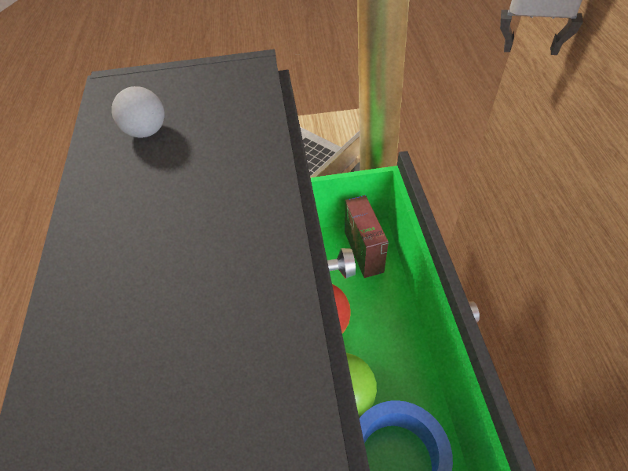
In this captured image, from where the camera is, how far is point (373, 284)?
0.635 meters

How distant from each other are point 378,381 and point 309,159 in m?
0.563

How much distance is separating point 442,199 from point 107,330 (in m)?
1.806

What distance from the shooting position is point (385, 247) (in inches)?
23.45

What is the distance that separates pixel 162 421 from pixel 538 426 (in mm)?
1160

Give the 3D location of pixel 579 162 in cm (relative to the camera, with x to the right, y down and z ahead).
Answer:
(49.2, -13.6, 85.7)

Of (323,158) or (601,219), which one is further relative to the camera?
(323,158)

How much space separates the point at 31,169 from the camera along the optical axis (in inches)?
86.28

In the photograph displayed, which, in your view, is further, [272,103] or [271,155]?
[272,103]

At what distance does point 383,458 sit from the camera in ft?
1.647

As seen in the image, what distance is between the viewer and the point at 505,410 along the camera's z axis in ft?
1.333

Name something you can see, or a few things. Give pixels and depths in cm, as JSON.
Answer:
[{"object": "box", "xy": [365, 236], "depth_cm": 59.2}, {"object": "ball", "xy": [137, 111], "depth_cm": 38.1}]

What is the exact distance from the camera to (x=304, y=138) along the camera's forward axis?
103.8 cm

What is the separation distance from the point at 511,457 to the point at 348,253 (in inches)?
8.72

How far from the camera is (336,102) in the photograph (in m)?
2.394

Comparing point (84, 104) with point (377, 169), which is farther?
point (377, 169)

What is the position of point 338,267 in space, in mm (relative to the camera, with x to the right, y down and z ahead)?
(22, 28, 409)

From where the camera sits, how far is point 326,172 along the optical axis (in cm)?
78.0
